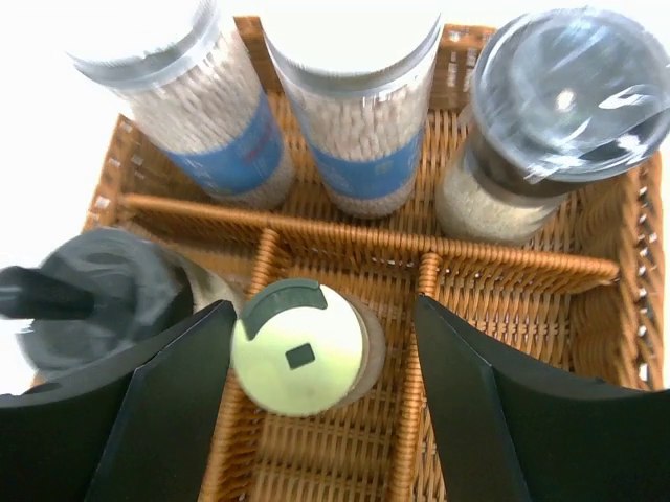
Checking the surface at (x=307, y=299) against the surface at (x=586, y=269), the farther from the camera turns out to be the surface at (x=586, y=269).
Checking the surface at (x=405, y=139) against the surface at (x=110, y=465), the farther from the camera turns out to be the surface at (x=405, y=139).
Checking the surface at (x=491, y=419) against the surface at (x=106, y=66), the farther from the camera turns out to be the surface at (x=106, y=66).
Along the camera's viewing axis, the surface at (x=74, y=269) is 15.4 centimeters out.
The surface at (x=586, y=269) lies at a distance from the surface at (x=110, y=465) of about 19.9 centimeters.
